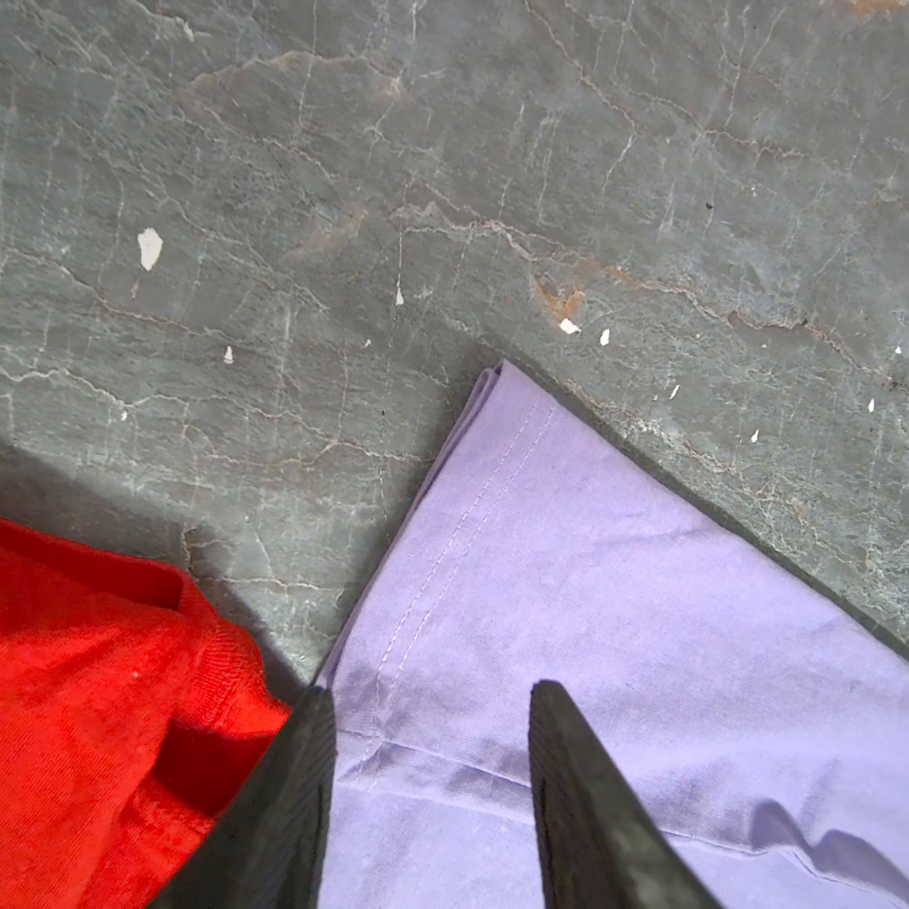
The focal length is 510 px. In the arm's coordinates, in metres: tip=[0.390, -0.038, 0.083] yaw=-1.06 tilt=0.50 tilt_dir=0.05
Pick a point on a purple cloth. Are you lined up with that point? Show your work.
Purple cloth: pixel (825, 784)
Spot straight below the gripper: (381, 609)
Error right in the picture ≈ 0.187 m
Error up in the picture ≈ -0.088 m
Picture right, in the arm's axes = (cos(yaw), sin(yaw)) = (cos(-1.06), sin(-1.06)) = (0.489, -0.872)
Picture up, in the arm's axes = (-sin(yaw), cos(yaw)) = (0.872, 0.489)
Move = error right * picture right + error up * picture up = 0.187 * (0.489, -0.872) + (-0.088) * (0.872, 0.489) = (0.015, -0.206) m
Target = tip + move = (0.390, -0.038) + (0.015, -0.206) = (0.405, -0.244) m
Distance to move = sqrt(0.015^2 + (-0.206)^2) = 0.207 m
Lined up (within 0.02 m)? 0.207 >= 0.02, so no
